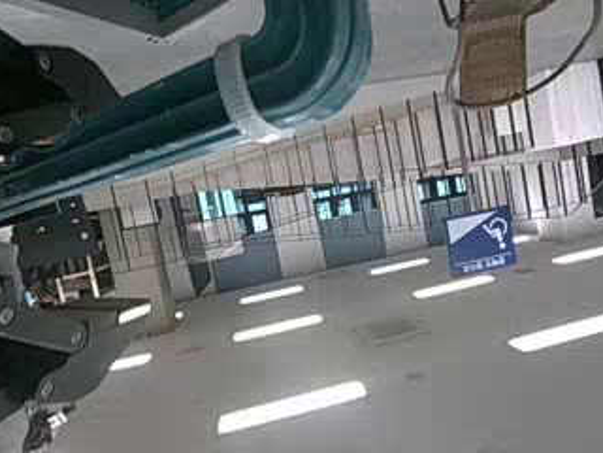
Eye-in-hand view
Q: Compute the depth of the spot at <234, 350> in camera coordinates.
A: About 17.3ft
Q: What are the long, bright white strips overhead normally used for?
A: Lighting the room
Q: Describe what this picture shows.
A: An upside-down view of a large indoor space with bright strip lights on the ceiling, a hanging blue sign, rows of thin railings, and dark mechanical parts and a thick teal tube close to the camera.
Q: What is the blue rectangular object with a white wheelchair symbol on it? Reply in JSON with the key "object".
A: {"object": "sign"}
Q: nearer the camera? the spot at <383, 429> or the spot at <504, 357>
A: The spot at <383, 429>
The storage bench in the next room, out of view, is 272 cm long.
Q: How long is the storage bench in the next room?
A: The storage bench is 272 cm long.
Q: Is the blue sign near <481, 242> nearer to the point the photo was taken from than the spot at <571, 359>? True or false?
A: False
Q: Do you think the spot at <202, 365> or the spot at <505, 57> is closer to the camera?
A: The spot at <505, 57>
